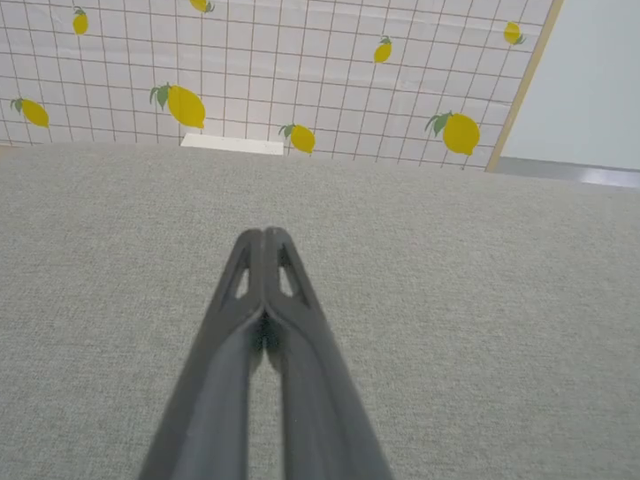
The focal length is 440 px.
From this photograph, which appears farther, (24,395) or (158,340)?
(158,340)

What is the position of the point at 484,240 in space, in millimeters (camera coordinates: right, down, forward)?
(124, 0, 358)

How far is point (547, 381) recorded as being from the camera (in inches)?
10.04

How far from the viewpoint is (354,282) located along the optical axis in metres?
0.299

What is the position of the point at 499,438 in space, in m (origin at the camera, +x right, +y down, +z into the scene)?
(0.083, 0.093, 0.225)

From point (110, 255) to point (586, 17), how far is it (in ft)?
3.824

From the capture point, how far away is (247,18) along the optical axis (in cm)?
79.9

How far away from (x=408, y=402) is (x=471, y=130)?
0.859 m

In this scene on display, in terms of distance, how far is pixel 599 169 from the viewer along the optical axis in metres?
1.276

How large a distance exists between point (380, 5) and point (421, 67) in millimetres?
149

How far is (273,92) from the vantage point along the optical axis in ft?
2.926

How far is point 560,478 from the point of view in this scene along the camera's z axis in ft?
0.702

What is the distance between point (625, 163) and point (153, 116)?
1.237m

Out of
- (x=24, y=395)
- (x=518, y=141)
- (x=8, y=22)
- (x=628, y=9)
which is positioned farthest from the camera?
(x=518, y=141)

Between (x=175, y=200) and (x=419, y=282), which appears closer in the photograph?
(x=419, y=282)

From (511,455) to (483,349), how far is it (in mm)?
61

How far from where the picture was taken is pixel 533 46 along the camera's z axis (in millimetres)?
879

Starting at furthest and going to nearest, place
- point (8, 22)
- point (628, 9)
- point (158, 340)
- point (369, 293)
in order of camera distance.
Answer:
point (628, 9) > point (8, 22) > point (369, 293) > point (158, 340)

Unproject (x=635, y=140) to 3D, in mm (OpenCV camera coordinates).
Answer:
(811, -260, 1234)

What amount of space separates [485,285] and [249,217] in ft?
0.574

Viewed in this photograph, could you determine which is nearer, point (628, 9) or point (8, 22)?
point (8, 22)

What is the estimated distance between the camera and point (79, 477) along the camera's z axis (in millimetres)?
176

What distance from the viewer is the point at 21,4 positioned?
2.404ft
